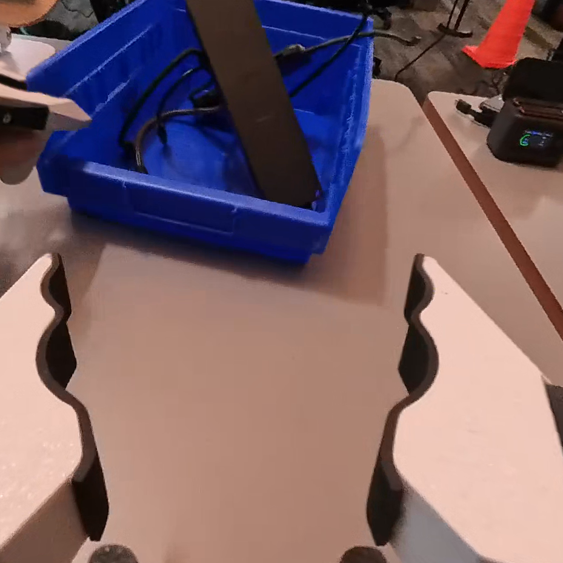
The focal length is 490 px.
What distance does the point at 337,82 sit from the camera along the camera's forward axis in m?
0.515

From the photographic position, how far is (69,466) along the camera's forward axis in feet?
0.221

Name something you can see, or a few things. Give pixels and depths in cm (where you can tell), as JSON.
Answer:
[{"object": "cables", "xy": [160, 117]}, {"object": "bin", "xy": [197, 210], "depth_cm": 32.5}, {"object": "grey table", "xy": [221, 374], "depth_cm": 28.1}, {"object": "leaning black hub", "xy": [247, 90], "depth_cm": 36.8}]

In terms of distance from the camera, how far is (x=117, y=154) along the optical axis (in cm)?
41.8

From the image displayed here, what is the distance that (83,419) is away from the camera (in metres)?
0.075

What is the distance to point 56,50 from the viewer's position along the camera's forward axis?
0.570 metres

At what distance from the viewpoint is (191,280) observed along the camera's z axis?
33.2 centimetres
